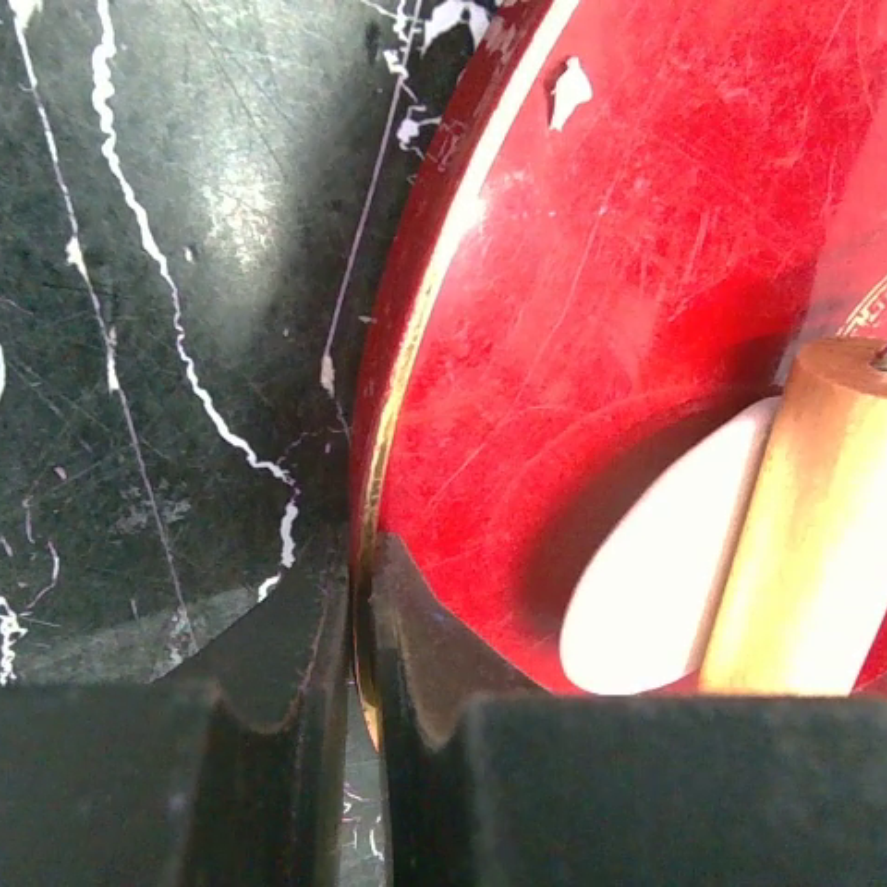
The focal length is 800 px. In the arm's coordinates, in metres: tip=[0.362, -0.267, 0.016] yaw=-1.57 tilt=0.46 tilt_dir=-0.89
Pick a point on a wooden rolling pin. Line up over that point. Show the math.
Wooden rolling pin: pixel (873, 424)
Going straight down, the gripper lands at: (358, 544)
Error right in the image ~ 0.089 m
Error up in the image ~ 0.022 m
Image right, in the arm's axes = (cos(yaw), sin(yaw)) = (cos(-1.57), sin(-1.57)) = (0.001, -1.000)
Image up, in the arm's axes = (-sin(yaw), cos(yaw)) = (1.000, 0.001)
Move = error right * image right + error up * image up = 0.089 * (0.001, -1.000) + 0.022 * (1.000, 0.001) = (0.022, -0.089) m
New position = tip + move = (0.362, -0.267) + (0.022, -0.089) = (0.384, -0.356) m
Length of the move = sqrt(0.022**2 + (-0.089)**2) = 0.092 m
Already lined up (within 0.02 m)? 0.092 >= 0.02, so no
